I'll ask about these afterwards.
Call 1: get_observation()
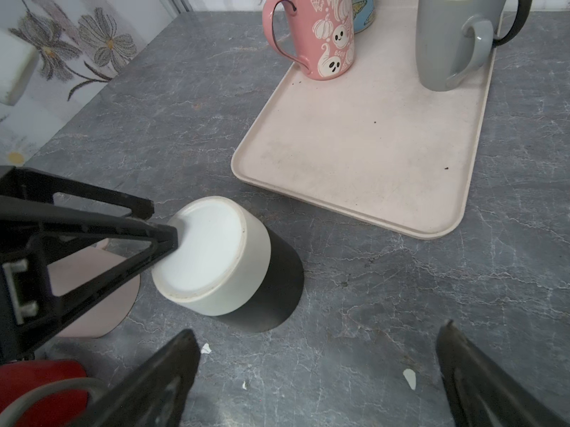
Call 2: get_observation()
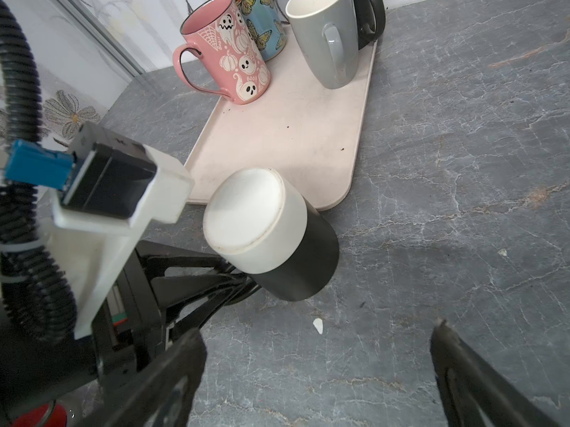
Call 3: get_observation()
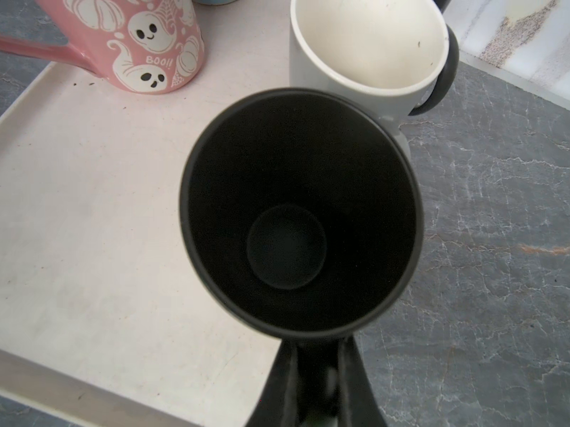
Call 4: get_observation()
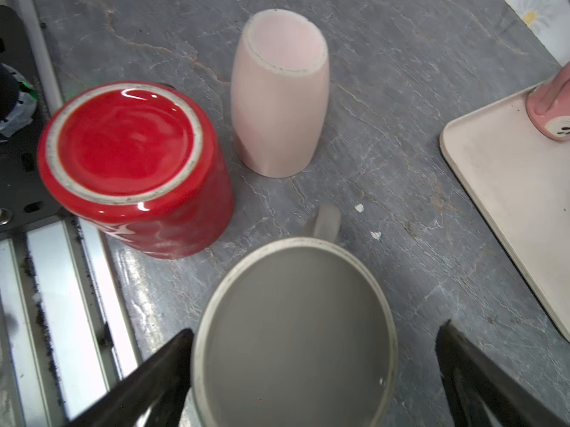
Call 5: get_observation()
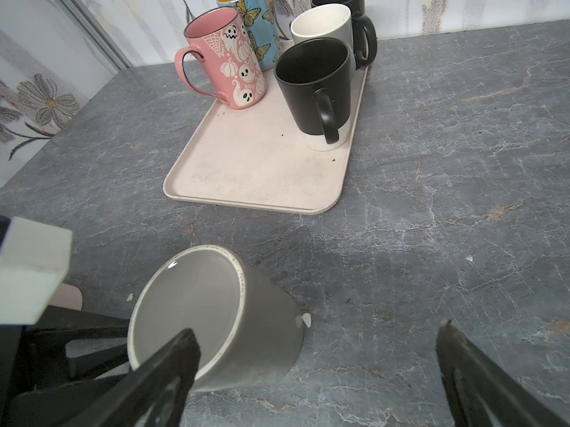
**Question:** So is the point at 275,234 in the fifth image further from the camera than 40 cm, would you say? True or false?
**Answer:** False.

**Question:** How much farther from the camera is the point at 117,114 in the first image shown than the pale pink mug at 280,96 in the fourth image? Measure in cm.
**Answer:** 33.6 cm.

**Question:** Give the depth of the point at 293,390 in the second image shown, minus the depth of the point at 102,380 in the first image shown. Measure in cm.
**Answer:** -5.8 cm.

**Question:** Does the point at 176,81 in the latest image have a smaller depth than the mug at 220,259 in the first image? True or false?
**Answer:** False.

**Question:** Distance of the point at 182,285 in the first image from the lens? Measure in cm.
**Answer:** 15.9 cm.

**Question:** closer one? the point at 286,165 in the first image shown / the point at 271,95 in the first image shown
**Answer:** The point at 286,165 in the first image shown.

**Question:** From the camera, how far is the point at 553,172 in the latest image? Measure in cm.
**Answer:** 21.6 cm.

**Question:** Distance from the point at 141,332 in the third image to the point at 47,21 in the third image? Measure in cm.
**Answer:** 25.9 cm.

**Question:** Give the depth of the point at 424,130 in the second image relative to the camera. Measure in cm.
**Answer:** 25.2 cm.

